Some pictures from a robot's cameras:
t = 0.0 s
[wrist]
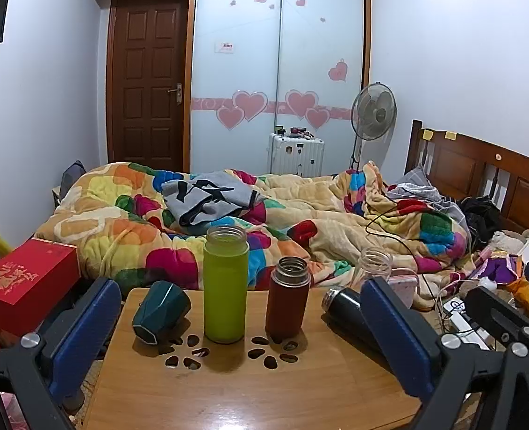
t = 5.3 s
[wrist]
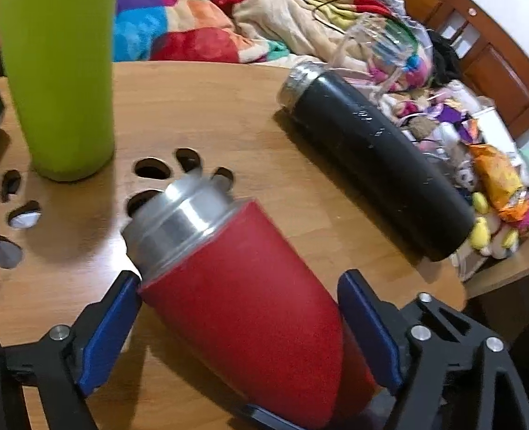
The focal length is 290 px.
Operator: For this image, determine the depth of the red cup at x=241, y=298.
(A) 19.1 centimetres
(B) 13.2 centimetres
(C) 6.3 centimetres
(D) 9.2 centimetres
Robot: D
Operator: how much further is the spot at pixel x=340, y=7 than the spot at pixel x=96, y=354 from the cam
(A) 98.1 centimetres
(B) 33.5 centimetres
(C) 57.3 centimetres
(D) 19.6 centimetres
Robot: C
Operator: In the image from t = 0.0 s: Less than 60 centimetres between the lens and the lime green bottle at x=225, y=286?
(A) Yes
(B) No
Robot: A
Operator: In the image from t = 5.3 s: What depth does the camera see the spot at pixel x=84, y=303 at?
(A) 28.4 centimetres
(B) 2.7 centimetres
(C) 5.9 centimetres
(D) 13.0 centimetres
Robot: D
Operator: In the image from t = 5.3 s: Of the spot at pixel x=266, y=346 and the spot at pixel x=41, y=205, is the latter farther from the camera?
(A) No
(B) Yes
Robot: B
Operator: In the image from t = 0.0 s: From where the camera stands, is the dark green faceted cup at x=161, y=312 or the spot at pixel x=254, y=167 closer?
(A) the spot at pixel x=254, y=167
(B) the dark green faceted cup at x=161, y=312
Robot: B
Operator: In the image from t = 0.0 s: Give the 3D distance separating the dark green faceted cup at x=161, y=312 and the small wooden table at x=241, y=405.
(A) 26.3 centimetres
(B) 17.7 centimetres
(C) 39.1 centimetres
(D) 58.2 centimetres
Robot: B
